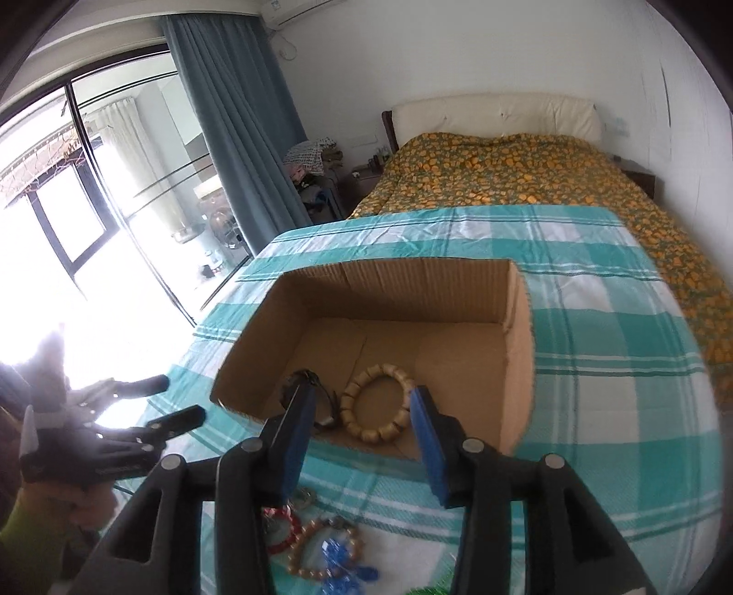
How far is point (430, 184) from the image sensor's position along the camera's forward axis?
151.9 centimetres

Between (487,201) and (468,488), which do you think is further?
(487,201)

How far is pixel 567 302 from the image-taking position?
0.294 m

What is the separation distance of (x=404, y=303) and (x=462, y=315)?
0.072m

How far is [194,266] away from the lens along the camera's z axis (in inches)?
107.34

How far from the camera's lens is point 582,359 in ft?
0.772

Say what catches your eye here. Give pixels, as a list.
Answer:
- bead bracelet (376,408)

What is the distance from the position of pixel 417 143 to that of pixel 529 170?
81.1 centimetres

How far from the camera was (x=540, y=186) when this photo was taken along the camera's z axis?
1.165 metres

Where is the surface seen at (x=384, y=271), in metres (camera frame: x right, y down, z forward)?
(0.026, -0.051, 0.314)

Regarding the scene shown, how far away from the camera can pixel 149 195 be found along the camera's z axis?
2019 millimetres

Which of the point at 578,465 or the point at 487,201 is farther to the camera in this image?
the point at 487,201

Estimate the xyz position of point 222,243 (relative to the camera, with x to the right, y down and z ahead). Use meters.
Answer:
(-1.369, -0.725, 2.468)

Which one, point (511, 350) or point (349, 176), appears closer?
point (511, 350)

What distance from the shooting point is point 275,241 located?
751 millimetres

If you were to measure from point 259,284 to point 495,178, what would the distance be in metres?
1.445

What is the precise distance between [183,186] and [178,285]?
109.3 centimetres

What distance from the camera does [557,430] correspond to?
0.199 meters
